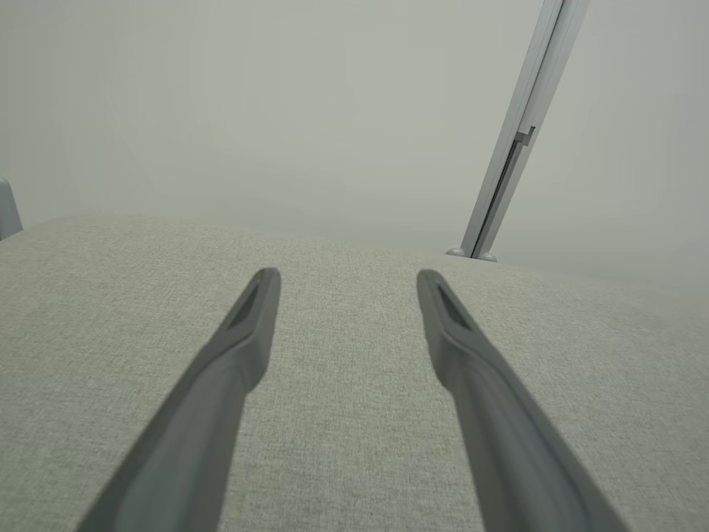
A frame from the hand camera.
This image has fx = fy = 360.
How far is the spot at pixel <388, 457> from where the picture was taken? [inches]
approx. 8.0 inches
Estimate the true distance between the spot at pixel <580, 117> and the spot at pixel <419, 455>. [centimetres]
approx. 67.5 centimetres
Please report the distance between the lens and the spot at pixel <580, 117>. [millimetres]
approx. 627 millimetres
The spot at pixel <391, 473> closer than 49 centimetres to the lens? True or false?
true
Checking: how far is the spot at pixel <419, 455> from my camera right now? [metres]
approx. 0.208 metres
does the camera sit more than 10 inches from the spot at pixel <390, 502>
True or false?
false
